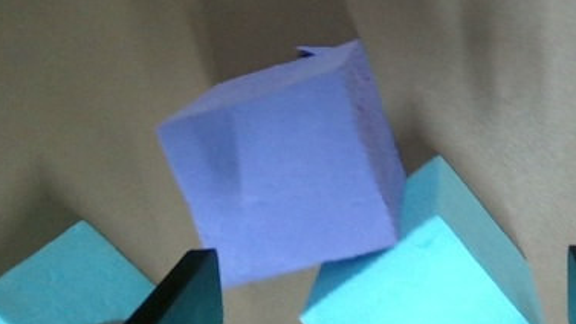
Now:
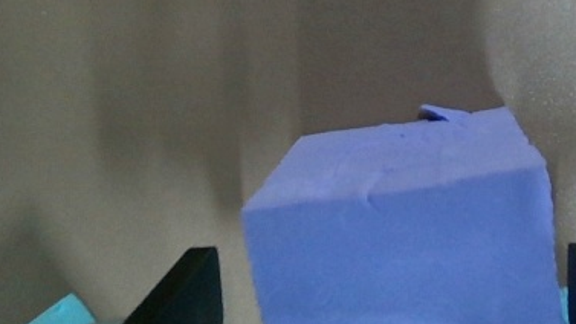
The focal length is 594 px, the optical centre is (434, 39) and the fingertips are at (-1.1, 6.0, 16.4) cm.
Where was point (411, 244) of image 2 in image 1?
[266, 131]
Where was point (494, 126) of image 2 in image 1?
[338, 52]
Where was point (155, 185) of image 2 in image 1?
[123, 135]
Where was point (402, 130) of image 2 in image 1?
[283, 67]
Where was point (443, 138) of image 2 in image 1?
[304, 66]
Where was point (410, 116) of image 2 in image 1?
[292, 57]
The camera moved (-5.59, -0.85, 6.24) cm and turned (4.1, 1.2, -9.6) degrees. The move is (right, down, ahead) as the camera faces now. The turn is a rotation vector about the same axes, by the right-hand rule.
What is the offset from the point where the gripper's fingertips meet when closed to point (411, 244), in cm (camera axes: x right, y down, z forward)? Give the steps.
In image 1: (266, 131)
Lens distortion: small
Corrected for the turn = (266, 131) rotated by (-4.1, -1.2, 9.6) degrees = (234, 145)
Disparity in x = 234 − 411 = -177 px
Pixels from centre = 234 − 434 = -200 px
Depth = (focal length × move right − pixels from centre × move ahead) ÷ disparity = (594 × (-5.59) − (-200) × 6.24) ÷ (-177) = (-3320.46 − (-1248)) ÷ (-177) = -2072.46 ÷ (-177) = 11.7 cm
Right of the camera = (x − centre x) × depth ÷ focal length = (411 − 434) × 11.7 ÷ 594 = -0.5 cm
Down from the camera = (y − centre y) × depth ÷ focal length = (244 − 39) × 11.7 ÷ 594 = 4.0 cm
From the fingertips = (right, down, depth) − fingertips = (-0.5, 4.0, 11.7) − (-1.1, 6.0, 16.4) = (0.6, -2.0, -4.7) cm
Between the fingers? no
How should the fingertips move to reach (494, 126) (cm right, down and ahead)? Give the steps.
In image 1: (338, 52)
Lens distortion: small
Corrected for the turn = (338, 52) rotated by (-4.1, -1.2, 9.6) degrees = (321, 77)
Disparity in x = 321 − 494 = -173 px
Pixels from centre = 321 − 434 = -113 px
Depth = (focal length × move right − pixels from centre × move ahead) ÷ disparity = (594 × (-5.59) − (-113) × 6.24) ÷ (-173) = (-3320.46 − (-705.12)) ÷ (-173) = -2615.34 ÷ (-173) = 15.1 cm
Right of the camera = (x − centre x) × depth ÷ focal length = (494 − 434) × 15.1 ÷ 594 = 1.5 cm
Down from the camera = (y − centre y) × depth ÷ focal length = (126 − 39) × 15.1 ÷ 594 = 2.2 cm
From the fingertips = (right, down, depth) − fingertips = (1.5, 2.2, 15.1) − (-1.1, 6.0, 16.4) = (2.6, -3.8, -1.3) cm
Between the fingers? no
